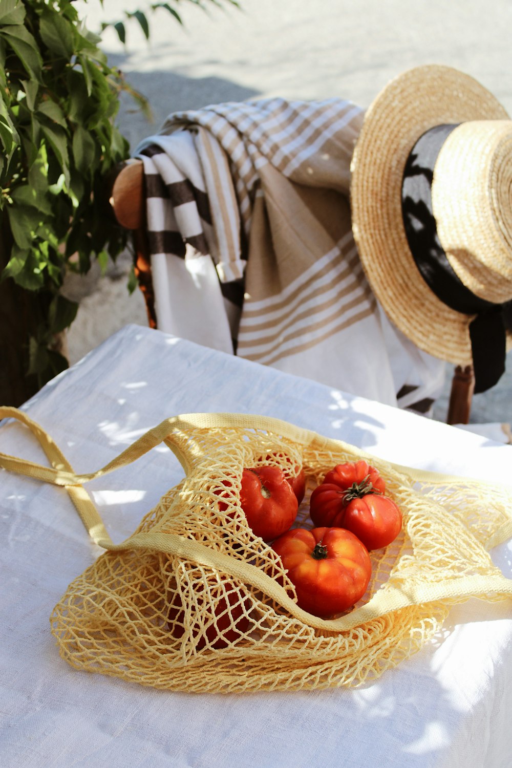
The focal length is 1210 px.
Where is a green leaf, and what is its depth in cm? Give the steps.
Position in the image: (58, 146)
Endpoints: (50, 125), (68, 184)
Apparent span = √((68 - 50)² + (184 - 125)²) = 62 px
True span ≈ 7.0 cm
Distance = focal length · true span / apparent span = 1210 · 7.0 / 62 = 136.6 cm
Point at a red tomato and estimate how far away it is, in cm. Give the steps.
Position in the image: (324, 568)
Endpoints: (286, 532), (359, 599)
Apparent span = √((359 - 286)² + (599 - 532)²) = 99 px
True span ≈ 8.9 cm
Distance = focal length · true span / apparent span = 1210 · 8.9 / 99 = 108.8 cm
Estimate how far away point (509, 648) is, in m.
1.094
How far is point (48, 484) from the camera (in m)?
1.257
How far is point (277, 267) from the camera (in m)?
1.722
